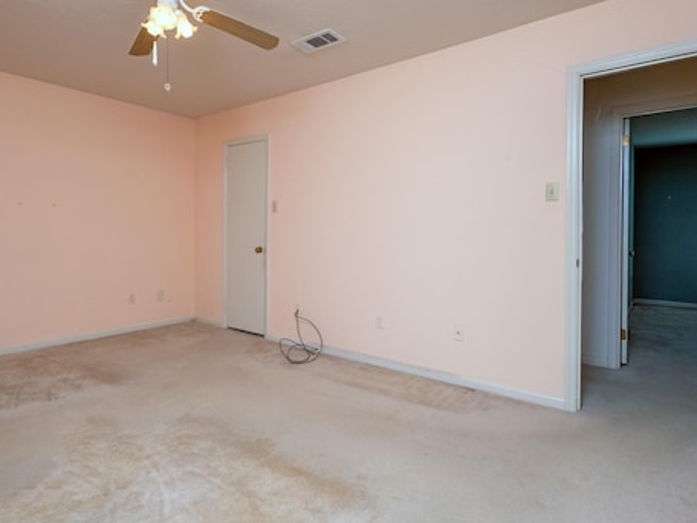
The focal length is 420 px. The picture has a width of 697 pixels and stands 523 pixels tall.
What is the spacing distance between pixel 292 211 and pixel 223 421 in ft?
7.14

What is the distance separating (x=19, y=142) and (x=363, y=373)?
3.67 metres

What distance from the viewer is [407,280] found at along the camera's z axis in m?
3.44

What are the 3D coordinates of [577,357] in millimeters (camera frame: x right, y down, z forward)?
(1409, 586, 2787)

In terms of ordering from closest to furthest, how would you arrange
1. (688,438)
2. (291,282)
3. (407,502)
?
(407,502) → (688,438) → (291,282)

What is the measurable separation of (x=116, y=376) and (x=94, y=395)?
36cm

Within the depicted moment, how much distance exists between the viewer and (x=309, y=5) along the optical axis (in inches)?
95.2

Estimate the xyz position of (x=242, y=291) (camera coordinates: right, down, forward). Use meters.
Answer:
(-1.19, 0.32, 4.67)

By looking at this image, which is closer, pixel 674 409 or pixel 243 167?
pixel 674 409

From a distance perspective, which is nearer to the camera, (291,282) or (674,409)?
(674,409)

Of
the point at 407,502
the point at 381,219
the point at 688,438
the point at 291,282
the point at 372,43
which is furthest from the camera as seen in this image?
the point at 291,282

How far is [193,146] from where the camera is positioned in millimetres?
5068

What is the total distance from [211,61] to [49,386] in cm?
271

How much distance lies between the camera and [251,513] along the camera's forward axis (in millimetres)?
1738

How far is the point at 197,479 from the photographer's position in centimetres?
195

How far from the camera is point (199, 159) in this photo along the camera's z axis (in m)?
5.04

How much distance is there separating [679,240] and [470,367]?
560 cm

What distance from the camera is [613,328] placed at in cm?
363

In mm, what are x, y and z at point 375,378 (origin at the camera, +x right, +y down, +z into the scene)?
(193, 891, 3341)

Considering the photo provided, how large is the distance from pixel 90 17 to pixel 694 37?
11.3 feet

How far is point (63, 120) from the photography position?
3.87 m

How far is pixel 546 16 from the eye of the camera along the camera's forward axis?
2.67m

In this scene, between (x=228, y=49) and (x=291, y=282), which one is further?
(x=291, y=282)
